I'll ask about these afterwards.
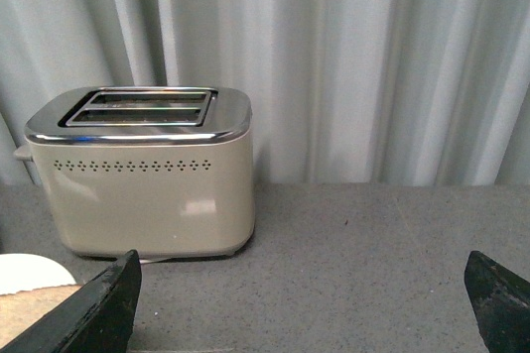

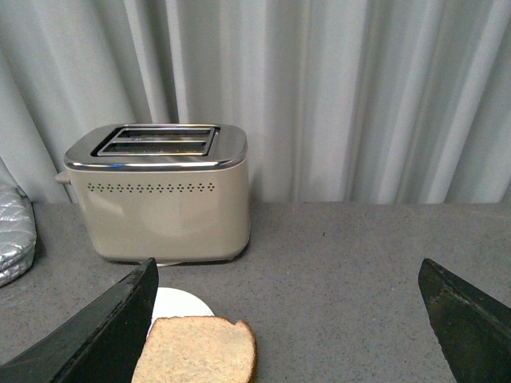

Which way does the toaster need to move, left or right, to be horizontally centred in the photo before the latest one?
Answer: right
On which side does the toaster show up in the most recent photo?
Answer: left
